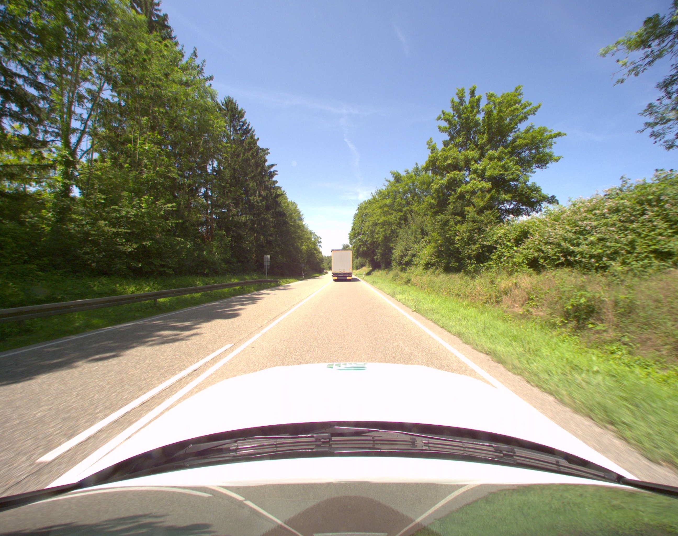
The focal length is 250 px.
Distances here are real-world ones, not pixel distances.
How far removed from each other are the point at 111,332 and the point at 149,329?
2.78 feet

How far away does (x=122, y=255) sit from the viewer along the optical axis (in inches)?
506

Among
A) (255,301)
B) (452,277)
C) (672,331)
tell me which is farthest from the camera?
(452,277)

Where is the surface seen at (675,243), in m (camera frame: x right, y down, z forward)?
(7.52, -0.52, 5.75)

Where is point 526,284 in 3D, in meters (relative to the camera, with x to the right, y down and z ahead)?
(6.22, 0.61, 8.62)

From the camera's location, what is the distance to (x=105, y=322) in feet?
24.6

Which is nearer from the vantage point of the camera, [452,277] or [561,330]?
[561,330]

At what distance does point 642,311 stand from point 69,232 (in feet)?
64.1

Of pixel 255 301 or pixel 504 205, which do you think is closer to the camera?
pixel 255 301

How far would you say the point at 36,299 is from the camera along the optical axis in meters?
8.33

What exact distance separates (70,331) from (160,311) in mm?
3049

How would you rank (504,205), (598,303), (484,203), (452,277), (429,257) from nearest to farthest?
(598,303), (484,203), (452,277), (504,205), (429,257)

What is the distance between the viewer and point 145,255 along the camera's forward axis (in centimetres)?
1492

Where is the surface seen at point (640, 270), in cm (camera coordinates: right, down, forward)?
(769, 10, 656)

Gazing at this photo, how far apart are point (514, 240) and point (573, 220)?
10.7 ft

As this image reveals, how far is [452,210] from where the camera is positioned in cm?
1656

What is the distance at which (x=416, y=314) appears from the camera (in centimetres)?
861

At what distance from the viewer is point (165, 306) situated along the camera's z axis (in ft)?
33.9

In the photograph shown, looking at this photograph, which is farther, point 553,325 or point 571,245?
point 571,245

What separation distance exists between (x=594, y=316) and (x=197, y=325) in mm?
10131

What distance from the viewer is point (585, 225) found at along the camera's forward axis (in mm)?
8275

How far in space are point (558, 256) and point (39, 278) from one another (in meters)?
19.0

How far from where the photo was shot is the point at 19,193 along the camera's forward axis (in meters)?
14.3
